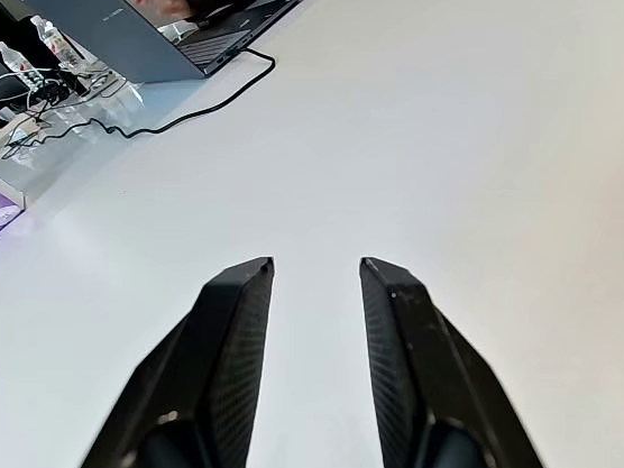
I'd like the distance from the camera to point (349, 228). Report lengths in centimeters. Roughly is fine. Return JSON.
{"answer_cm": 21}
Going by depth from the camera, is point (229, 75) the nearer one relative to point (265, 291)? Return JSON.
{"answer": false}
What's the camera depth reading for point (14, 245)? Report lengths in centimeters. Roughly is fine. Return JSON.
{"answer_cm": 44}
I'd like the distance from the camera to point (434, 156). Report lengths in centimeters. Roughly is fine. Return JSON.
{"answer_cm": 22}
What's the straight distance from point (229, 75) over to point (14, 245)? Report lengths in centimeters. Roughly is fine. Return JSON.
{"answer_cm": 37}
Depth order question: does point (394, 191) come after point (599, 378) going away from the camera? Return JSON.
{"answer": true}
